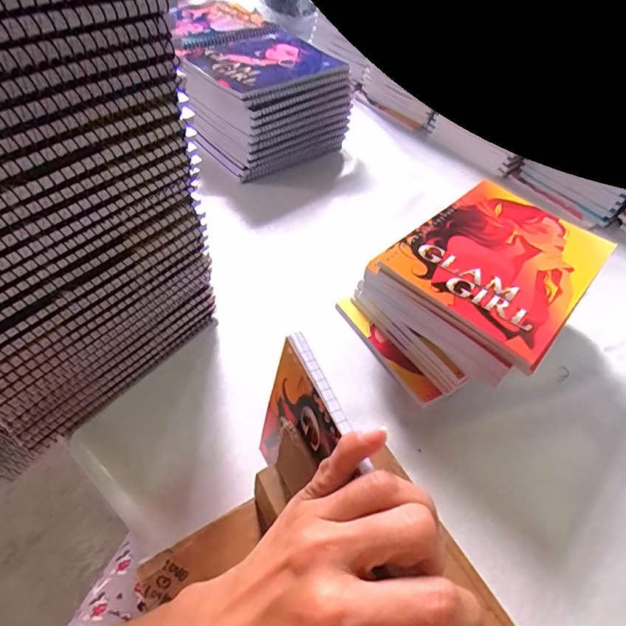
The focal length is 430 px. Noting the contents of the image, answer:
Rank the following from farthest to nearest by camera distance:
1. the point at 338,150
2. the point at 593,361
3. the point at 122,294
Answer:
the point at 338,150
the point at 593,361
the point at 122,294

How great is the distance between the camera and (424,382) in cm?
41.8

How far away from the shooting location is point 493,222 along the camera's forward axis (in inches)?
16.55

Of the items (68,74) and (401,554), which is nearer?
(401,554)

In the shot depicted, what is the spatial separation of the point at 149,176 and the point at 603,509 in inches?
17.52

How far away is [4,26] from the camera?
6.66 inches

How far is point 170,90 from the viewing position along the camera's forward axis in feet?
0.852

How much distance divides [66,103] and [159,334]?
0.211 meters

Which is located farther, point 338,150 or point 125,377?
point 338,150

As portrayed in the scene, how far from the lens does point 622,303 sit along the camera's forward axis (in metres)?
0.507

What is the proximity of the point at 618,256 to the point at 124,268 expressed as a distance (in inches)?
23.95

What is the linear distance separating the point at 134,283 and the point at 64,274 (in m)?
0.055

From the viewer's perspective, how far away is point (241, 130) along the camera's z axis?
65.4cm

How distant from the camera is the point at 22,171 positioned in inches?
8.44

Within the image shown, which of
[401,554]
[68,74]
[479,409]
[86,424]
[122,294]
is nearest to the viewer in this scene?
[401,554]

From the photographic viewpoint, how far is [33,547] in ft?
3.112

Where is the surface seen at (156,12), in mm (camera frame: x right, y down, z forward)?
(-80, -154, 219)

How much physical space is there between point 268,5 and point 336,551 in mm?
1022

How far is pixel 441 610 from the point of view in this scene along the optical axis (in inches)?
5.87

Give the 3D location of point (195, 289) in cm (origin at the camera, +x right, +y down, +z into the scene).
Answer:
(-10.8, -2.2, 39.0)

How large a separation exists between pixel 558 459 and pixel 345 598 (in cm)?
31.8

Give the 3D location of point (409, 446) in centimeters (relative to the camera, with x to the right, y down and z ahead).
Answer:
(8.4, 11.7, 37.4)

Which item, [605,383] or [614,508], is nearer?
[614,508]
